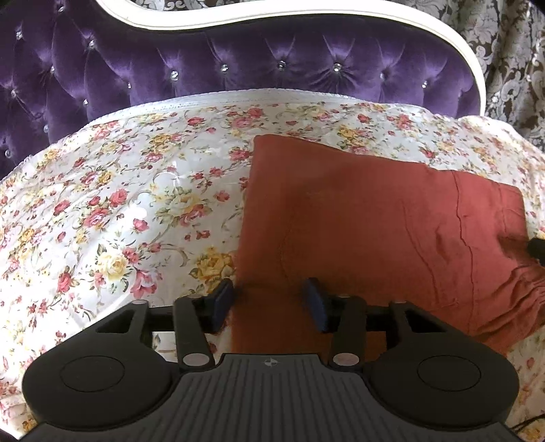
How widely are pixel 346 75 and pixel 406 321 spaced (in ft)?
1.31

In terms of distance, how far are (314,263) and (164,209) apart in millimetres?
133

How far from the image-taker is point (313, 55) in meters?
0.33

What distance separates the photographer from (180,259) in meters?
0.17

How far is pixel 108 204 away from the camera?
0.676 ft

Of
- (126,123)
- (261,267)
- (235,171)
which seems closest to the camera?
(261,267)

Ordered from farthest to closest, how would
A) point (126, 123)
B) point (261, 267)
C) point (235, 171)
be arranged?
point (126, 123) > point (235, 171) > point (261, 267)

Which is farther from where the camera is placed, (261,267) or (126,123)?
(126,123)

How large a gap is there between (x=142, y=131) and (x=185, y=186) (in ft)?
0.51

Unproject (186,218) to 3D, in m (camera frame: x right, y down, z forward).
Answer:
(-0.070, -0.007, 0.194)

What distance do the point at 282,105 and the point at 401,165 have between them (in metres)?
0.20

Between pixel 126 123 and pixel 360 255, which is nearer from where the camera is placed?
pixel 360 255

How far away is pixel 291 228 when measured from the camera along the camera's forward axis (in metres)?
0.16

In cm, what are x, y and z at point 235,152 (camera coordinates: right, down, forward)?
(-3.9, -7.6, 24.9)

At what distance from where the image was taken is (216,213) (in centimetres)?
19.8

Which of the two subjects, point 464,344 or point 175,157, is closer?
point 464,344

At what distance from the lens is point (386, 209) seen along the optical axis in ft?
0.57

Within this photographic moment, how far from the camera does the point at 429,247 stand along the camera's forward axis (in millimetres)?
156

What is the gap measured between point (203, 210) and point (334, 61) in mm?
326

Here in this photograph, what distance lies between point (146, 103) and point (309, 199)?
0.37 m

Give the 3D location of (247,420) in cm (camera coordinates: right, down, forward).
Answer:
(-0.5, 4.0, 4.0)

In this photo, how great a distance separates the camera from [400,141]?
0.28 metres

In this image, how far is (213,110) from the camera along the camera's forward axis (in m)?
0.32
